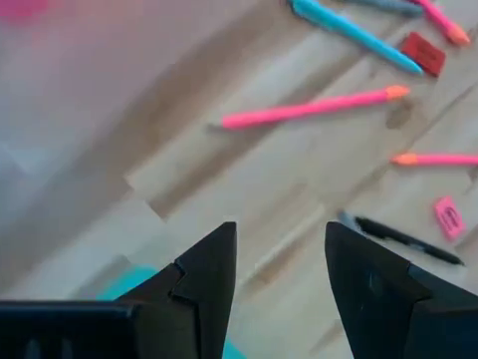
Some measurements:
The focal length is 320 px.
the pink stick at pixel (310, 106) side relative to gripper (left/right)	right
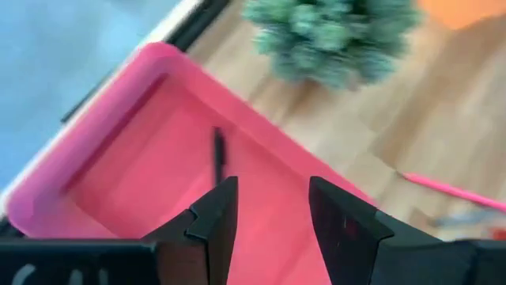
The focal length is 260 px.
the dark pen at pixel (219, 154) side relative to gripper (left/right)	left
